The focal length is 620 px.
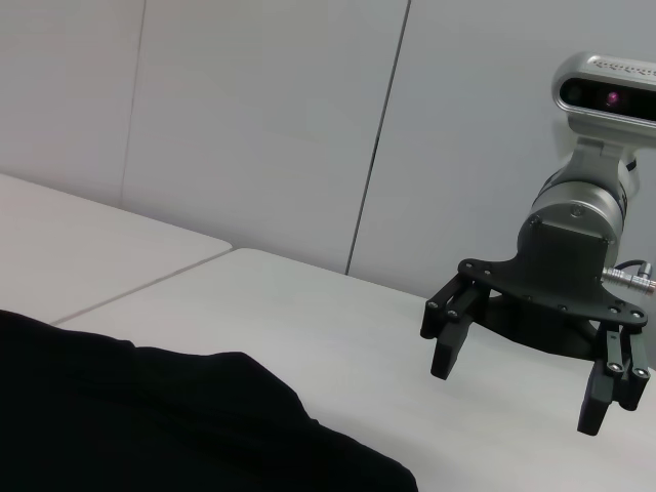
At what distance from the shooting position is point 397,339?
702 mm

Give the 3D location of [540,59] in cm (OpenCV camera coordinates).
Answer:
(28.2, -24.5, 81.1)

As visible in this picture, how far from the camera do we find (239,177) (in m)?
0.942

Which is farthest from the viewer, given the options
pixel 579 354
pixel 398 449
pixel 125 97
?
pixel 125 97

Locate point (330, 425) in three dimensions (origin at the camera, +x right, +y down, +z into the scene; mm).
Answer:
(7, 139, 494)

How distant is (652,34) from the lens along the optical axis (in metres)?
0.778

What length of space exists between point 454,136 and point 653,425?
16.97 inches

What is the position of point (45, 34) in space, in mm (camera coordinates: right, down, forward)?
(-419, -328, 958)

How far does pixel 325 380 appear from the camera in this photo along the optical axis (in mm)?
567

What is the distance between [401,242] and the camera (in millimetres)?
904

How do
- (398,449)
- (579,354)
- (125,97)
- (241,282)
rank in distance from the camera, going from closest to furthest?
(579,354) < (398,449) < (241,282) < (125,97)

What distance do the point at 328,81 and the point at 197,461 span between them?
0.616 m

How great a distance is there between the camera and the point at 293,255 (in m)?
0.946

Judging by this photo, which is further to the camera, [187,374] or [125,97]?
[125,97]

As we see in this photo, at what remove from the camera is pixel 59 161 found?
100.1 cm

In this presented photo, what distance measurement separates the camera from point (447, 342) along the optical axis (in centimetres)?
36.0

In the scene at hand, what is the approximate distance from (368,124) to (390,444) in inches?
20.22

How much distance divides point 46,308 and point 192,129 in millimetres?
430

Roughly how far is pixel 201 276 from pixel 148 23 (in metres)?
0.409

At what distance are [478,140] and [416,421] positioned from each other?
1.493 ft

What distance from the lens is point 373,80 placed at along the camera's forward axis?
0.867 m

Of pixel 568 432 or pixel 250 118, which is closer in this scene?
pixel 568 432

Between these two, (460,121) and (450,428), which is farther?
(460,121)
